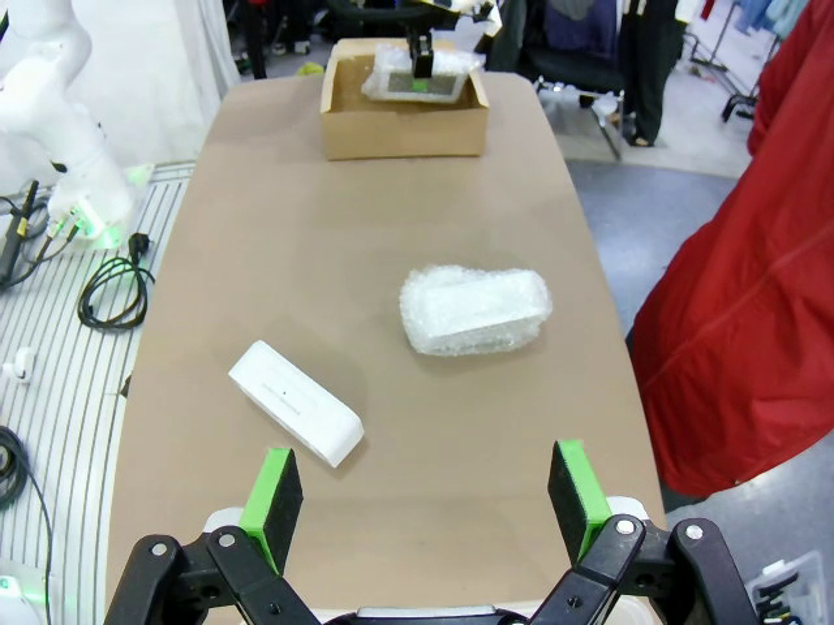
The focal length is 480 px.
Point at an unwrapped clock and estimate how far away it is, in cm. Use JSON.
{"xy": [295, 401], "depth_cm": 41.7}
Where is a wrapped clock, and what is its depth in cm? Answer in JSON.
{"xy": [473, 311], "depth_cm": 46.2}
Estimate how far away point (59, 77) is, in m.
0.506
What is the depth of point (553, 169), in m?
0.702
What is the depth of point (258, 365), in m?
0.435
